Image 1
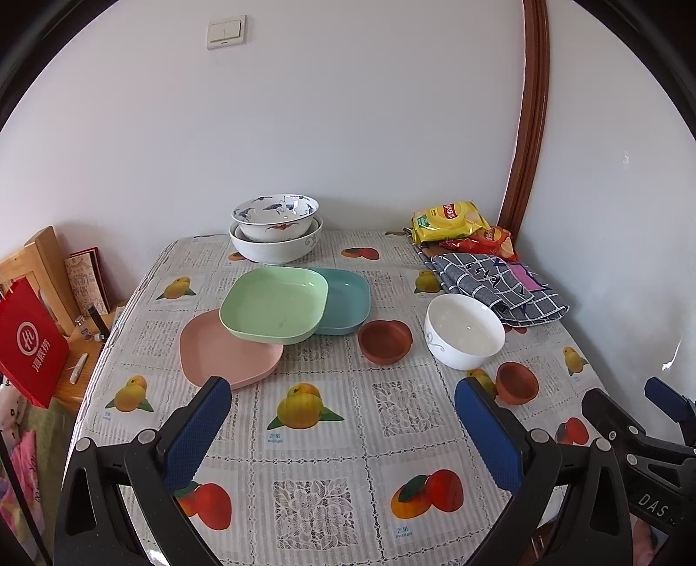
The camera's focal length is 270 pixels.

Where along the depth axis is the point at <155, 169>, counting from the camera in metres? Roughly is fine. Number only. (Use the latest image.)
0.48

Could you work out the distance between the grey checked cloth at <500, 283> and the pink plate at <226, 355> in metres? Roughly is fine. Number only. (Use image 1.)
0.51

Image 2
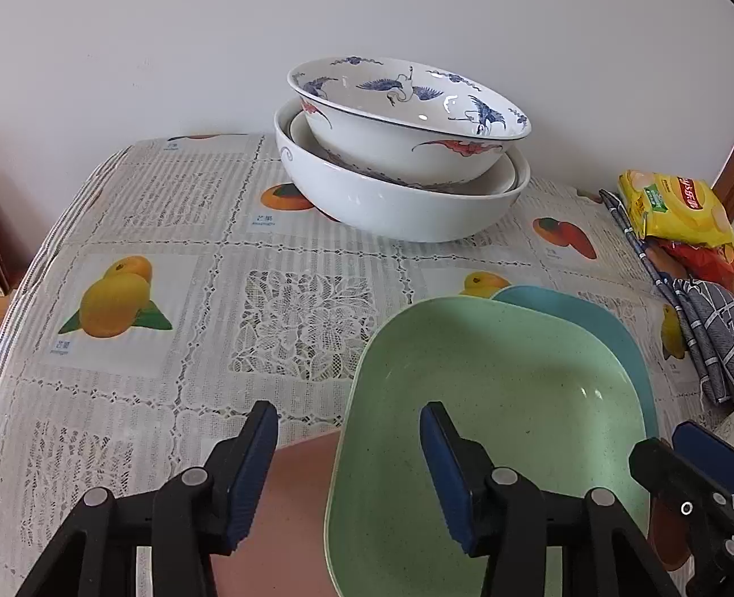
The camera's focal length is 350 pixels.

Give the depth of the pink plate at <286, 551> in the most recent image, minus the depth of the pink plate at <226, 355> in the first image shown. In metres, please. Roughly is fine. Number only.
-0.22

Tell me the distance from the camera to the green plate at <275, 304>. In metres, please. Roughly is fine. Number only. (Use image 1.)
0.38

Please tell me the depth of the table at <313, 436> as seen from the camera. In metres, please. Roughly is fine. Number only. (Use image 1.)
0.27

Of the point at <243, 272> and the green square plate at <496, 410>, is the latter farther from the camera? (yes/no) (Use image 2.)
no

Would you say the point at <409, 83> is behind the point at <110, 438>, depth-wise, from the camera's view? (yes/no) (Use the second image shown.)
yes

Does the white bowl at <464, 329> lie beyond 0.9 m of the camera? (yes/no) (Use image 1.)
no

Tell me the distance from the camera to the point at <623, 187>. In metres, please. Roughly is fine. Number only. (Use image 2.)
0.36

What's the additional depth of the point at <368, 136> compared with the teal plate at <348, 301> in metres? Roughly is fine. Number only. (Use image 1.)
0.10

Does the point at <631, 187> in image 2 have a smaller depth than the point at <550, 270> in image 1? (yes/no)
yes

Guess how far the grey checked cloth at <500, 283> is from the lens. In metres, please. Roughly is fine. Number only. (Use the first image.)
0.48

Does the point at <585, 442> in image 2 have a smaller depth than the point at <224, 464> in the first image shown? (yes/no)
yes

